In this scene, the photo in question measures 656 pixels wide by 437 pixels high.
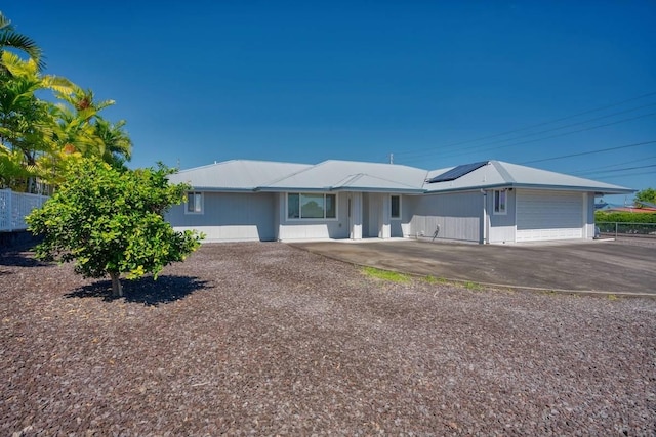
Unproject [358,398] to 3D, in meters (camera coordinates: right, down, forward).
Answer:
(0.28, 1.66, 3.13)

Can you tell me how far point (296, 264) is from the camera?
9.99 metres

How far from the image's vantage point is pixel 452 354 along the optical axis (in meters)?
4.10

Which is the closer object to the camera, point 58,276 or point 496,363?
point 496,363

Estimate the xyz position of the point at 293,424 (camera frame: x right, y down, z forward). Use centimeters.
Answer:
(-28, 166, 275)

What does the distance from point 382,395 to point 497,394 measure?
1.11m

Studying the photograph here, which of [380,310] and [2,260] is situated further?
[2,260]

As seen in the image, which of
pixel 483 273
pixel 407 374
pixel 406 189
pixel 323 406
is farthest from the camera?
pixel 406 189

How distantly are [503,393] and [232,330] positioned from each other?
10.8 feet

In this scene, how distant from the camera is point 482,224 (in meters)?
15.4

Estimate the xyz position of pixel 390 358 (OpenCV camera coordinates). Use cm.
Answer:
(72, 163, 395)

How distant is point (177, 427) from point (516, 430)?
2.69 meters

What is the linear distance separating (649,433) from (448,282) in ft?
16.6

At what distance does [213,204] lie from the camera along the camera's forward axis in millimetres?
16281

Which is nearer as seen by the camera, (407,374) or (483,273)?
(407,374)

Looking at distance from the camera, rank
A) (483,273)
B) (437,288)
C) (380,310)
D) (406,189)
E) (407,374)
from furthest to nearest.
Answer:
(406,189) → (483,273) → (437,288) → (380,310) → (407,374)

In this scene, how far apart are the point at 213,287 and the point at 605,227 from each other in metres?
27.9

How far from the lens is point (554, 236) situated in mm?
17609

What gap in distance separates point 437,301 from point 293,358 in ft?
11.3

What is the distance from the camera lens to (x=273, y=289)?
23.0 ft

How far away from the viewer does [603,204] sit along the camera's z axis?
24.6 meters

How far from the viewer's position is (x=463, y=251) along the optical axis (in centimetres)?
1327

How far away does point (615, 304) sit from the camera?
6445mm
